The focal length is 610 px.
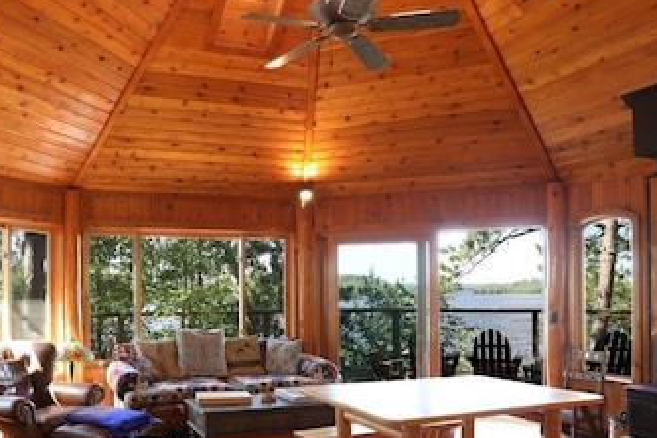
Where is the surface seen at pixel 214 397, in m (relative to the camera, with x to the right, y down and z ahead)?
(-0.87, 1.36, 4.45)

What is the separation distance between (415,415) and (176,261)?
4.21 metres

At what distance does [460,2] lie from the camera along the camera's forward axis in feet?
16.9

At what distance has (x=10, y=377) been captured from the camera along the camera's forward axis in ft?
14.6

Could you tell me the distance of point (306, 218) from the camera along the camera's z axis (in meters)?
6.95

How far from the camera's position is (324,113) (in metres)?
6.20

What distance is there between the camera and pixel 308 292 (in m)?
6.85

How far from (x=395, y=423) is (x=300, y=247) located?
161 inches

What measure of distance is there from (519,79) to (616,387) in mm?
2863

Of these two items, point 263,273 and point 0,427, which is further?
point 263,273

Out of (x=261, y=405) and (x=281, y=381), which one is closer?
(x=261, y=405)

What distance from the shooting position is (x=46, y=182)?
5828 millimetres

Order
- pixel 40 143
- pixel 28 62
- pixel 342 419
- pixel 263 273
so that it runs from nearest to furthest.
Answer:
pixel 342 419 < pixel 28 62 < pixel 40 143 < pixel 263 273

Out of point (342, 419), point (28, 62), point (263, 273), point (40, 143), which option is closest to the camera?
point (342, 419)

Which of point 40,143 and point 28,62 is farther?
point 40,143

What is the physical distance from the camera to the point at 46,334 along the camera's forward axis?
18.9 feet

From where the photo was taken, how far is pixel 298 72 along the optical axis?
19.1 ft

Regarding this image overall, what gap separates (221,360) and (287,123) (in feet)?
8.09

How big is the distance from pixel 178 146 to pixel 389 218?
2.42 metres

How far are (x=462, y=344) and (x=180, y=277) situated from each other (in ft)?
12.3

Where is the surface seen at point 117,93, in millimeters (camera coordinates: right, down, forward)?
(-1864, -1098, 5259)

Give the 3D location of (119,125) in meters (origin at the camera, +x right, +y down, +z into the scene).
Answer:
(-2.00, -0.89, 5.67)

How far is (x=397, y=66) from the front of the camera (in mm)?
5719
